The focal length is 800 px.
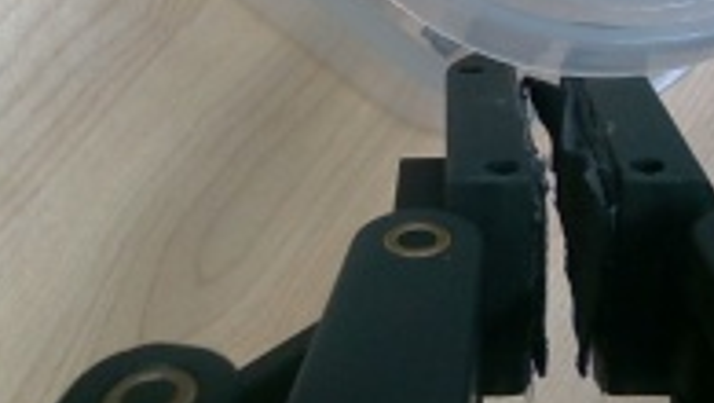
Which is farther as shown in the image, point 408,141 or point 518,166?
point 408,141

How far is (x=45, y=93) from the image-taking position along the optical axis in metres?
0.217

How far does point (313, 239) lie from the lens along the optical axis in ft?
0.715

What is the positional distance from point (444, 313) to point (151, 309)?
0.161m

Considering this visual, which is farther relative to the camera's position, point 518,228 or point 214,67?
point 214,67

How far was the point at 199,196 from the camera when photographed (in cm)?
21.8

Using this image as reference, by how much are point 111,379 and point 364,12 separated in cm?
16.5

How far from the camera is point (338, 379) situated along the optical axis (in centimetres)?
6.3

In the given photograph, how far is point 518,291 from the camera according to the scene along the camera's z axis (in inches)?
3.38

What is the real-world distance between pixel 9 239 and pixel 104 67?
0.049 meters

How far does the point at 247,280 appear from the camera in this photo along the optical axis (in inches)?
8.57

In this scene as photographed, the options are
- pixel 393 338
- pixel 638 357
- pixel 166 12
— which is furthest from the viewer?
pixel 166 12

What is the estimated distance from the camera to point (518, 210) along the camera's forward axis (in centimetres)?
8.5

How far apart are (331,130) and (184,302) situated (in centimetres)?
5.8

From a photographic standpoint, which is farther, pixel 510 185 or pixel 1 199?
pixel 1 199

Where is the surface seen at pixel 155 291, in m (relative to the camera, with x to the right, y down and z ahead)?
(-0.050, 0.022, 0.218)

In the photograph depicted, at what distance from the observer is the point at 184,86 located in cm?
21.7

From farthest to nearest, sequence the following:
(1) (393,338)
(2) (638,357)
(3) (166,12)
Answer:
(3) (166,12) > (2) (638,357) > (1) (393,338)

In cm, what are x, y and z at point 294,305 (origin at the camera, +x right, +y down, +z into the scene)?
(-1.5, 2.7, 21.8)

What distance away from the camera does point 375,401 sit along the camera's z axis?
61mm

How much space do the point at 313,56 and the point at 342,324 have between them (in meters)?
0.157

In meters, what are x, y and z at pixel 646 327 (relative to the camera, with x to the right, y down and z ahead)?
(0.032, 0.014, 0.086)
